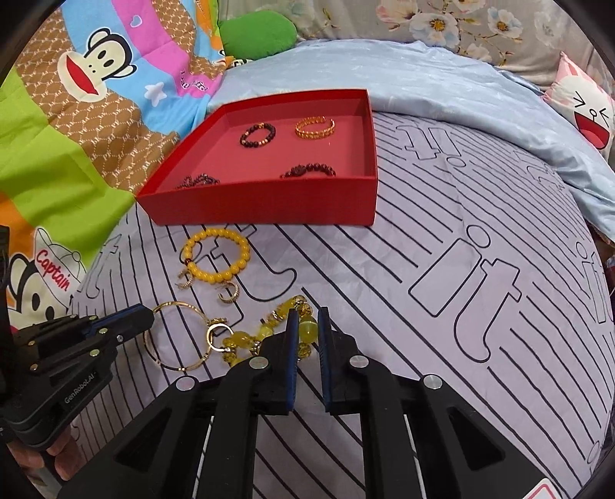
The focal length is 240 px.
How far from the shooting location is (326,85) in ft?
1.12

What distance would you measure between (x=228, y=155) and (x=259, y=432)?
1.071 feet

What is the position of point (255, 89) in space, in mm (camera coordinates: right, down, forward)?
(-103, -327, 368)

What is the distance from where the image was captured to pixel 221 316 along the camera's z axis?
0.17 m

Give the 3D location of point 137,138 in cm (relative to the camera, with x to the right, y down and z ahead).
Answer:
(-32.4, -22.7, 32.2)

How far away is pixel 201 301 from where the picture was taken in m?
0.18

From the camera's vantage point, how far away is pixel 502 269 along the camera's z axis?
15.3cm

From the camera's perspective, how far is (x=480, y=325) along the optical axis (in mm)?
134

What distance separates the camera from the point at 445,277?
0.16 meters

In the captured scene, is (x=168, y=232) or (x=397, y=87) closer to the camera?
(x=168, y=232)

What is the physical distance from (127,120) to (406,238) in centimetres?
47.6

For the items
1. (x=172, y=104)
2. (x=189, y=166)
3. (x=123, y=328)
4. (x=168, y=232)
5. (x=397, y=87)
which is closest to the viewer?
(x=123, y=328)

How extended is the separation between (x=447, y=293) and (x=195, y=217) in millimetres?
237

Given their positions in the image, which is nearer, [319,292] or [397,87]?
[319,292]

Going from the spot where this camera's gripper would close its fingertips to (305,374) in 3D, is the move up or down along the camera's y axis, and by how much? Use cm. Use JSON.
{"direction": "down", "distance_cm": 3.7}

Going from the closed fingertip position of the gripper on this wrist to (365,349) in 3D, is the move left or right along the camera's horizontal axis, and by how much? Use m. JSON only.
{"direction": "right", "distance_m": 0.035}

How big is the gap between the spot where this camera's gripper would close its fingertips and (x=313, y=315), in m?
0.03

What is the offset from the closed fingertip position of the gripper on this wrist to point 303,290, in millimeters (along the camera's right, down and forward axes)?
(-5, -13, 44)

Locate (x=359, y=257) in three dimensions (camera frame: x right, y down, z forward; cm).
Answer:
(3.9, -0.1, 18.2)

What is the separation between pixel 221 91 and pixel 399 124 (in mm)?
390

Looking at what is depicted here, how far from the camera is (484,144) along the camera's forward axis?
25.6 centimetres

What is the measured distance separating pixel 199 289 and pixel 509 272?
0.876 feet

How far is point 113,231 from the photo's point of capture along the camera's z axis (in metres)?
0.26

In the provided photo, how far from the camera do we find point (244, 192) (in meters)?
0.18

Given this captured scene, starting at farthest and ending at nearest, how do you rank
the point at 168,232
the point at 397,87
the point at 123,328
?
the point at 397,87 → the point at 168,232 → the point at 123,328

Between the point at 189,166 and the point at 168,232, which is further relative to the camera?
the point at 189,166

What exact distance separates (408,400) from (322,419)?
3.19 inches
